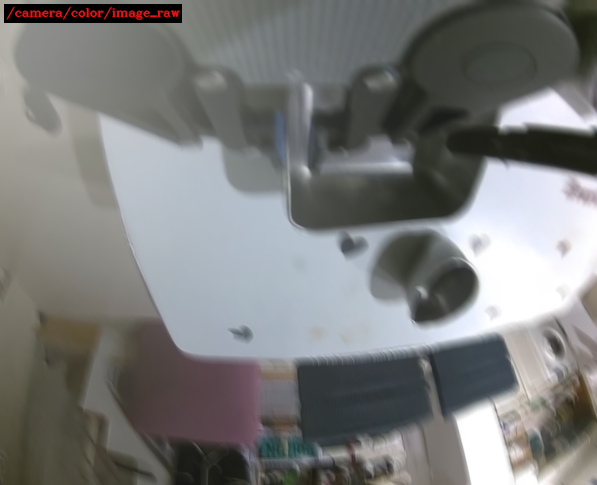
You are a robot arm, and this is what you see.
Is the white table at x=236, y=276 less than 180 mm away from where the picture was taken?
no

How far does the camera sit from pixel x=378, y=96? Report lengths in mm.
approx. 63 mm

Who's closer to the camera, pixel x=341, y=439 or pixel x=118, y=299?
pixel x=341, y=439

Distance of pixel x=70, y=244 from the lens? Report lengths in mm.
approx. 1238 mm

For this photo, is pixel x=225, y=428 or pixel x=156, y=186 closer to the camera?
pixel x=156, y=186

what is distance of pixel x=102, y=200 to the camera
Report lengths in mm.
approx. 1093 mm

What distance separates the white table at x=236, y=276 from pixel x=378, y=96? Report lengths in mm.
approx. 251 mm

